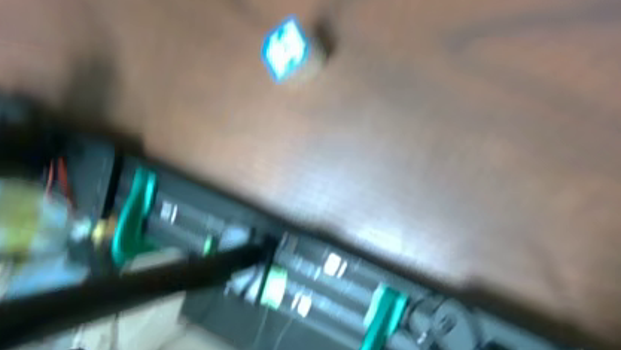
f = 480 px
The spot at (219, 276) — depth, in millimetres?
330 millimetres or so.
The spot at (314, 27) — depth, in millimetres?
Its depth is about 375 millimetres.
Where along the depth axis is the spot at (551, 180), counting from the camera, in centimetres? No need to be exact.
30 centimetres from the camera.
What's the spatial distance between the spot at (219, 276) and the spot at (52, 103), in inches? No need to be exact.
Around 12 inches, point to point.
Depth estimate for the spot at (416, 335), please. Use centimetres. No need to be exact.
The spot at (416, 335) sits about 32 centimetres away.
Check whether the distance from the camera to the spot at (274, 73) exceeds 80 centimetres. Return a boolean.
false
